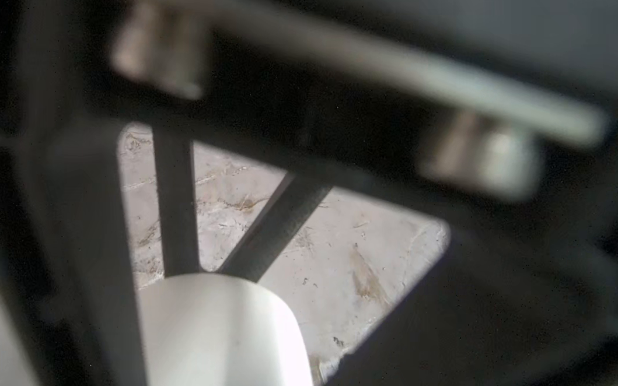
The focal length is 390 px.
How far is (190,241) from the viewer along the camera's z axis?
0.357 ft

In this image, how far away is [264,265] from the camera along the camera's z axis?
0.12m

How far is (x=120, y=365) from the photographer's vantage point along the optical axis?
1.78 inches

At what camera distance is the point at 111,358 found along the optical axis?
0.04m

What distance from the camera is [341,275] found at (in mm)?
380

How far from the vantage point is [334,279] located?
1.233ft
